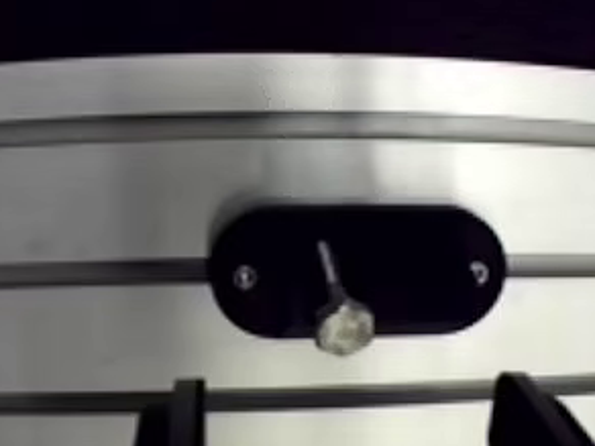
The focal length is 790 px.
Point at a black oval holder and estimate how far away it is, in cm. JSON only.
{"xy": [418, 253], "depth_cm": 25.9}
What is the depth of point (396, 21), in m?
0.245
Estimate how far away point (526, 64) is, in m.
0.250
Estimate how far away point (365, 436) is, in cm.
29.5
